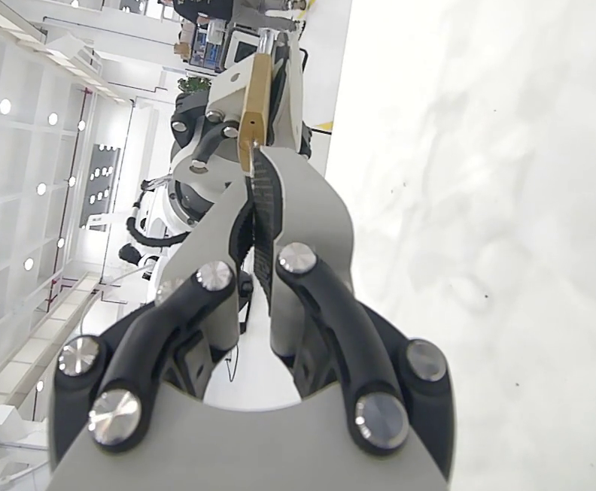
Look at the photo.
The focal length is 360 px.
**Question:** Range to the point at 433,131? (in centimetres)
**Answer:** approx. 34.4 cm

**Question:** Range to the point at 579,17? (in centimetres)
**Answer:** approx. 21.0 cm

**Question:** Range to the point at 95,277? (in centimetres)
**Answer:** approx. 580.4 cm

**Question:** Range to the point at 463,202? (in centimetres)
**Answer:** approx. 30.5 cm

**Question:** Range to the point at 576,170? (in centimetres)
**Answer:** approx. 21.7 cm

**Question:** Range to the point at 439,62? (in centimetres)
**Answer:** approx. 34.0 cm

